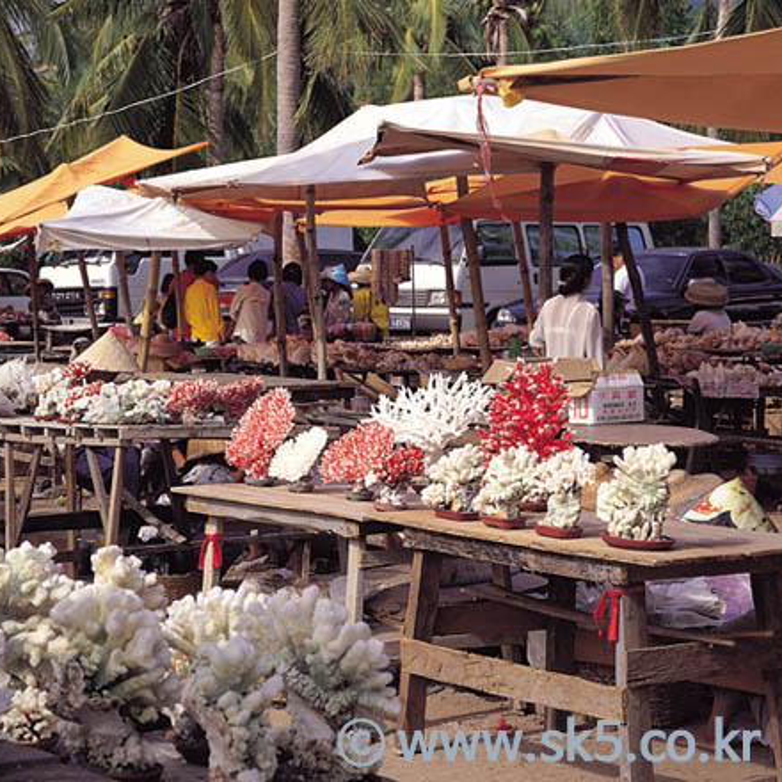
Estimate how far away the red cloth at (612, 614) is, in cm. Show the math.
Opposite edges: (641, 586), (609, 642)
Physical span ≈ 19.0 cm
Span in the image = sqrt((641 - 609)^2 + (642 - 586)^2) = 64 px
Focal length ≈ 1510 px
Distance = focal length * physical span / span in the image = 1510 * 19.0 / 64 = 448.3 cm
